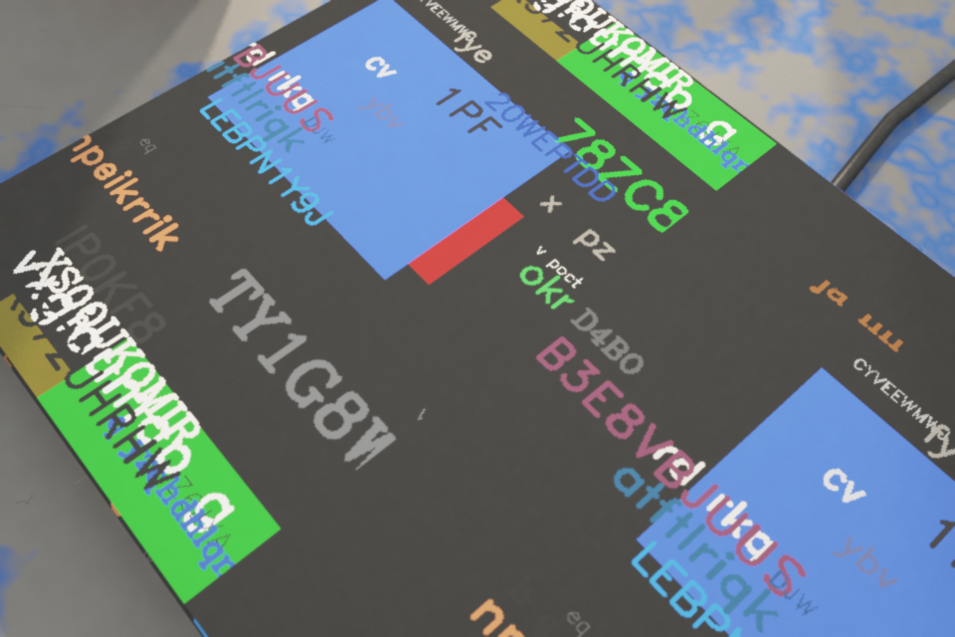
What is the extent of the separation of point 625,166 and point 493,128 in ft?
0.106

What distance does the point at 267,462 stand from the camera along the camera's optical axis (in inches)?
7.19

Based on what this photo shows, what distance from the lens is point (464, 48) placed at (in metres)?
0.239

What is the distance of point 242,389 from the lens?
0.190m

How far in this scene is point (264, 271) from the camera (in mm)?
204

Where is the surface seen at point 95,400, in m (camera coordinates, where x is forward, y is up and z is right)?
(0.188, -0.016, -0.076)

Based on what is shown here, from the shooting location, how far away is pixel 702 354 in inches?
7.75

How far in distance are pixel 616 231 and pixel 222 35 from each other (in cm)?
13.9

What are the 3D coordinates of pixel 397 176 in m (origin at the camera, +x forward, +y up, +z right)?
(0.218, 0.033, -0.018)

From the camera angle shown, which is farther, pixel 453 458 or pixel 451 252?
pixel 451 252

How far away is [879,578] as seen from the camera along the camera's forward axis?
0.174 metres

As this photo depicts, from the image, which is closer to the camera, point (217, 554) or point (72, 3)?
point (217, 554)

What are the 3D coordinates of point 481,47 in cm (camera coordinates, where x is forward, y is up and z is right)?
(23.9, 6.8, 0.1)

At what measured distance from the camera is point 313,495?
18.0 cm

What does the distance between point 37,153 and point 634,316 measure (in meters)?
0.165

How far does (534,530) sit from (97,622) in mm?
92

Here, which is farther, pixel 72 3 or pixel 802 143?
pixel 72 3

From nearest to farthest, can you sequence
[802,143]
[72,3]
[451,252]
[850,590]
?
[850,590] → [451,252] → [802,143] → [72,3]

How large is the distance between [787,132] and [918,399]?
0.322 feet

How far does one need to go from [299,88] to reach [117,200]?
51 mm

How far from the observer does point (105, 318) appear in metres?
0.197

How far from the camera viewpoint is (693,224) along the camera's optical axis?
0.213 meters

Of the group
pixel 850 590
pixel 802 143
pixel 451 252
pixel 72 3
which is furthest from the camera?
pixel 72 3
